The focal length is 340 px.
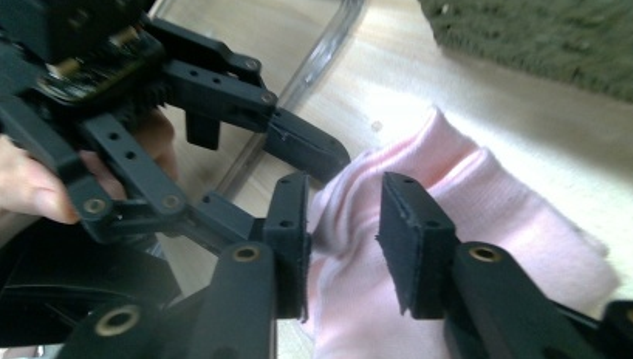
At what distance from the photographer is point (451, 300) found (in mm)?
71

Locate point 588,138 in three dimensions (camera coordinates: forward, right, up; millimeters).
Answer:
(115, 93, 14)

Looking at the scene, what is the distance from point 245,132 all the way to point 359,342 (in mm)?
153

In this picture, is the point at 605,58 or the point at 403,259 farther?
the point at 605,58

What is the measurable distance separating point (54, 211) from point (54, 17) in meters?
0.070

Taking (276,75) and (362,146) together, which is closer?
(362,146)

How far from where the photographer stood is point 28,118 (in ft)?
0.364

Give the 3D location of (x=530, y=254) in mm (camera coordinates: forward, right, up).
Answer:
(93, 59, -21)

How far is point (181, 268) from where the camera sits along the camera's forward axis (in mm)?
219

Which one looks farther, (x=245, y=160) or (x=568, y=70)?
(x=245, y=160)

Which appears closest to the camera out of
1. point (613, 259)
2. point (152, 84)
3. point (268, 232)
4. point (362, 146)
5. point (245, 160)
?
point (268, 232)

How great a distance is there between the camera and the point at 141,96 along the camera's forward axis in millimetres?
145

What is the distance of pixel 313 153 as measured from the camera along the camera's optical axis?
150 mm

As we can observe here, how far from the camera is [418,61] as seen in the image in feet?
0.542

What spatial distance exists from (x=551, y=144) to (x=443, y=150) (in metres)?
0.040

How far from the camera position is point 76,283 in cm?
40.6

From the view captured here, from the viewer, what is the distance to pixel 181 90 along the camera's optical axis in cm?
15.0

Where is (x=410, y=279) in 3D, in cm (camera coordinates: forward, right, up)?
(7.5, 2.1, -2.2)

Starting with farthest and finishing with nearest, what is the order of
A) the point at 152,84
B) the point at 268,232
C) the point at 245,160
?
the point at 245,160 > the point at 152,84 > the point at 268,232

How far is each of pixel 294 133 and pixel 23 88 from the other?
0.321 feet

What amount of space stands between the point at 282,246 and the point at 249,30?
0.240 m

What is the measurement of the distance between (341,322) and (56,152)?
11.5 centimetres

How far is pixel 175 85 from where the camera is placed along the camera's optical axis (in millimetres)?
149
